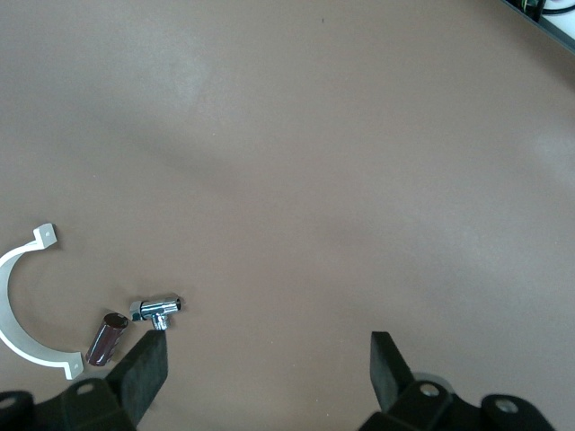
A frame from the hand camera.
[request] Which way, left or right, should the view swing so the shot moves off the dark cylinder at x=107, y=338 and onto the white curved clip?
[A] left
[B] right
[reply] A
[request] Suppose a gust pushed the white curved clip rightward in the camera's view. Would that bring it nearer to the dark cylinder at x=107, y=338 side to side?
[A] yes
[B] no
[reply] A
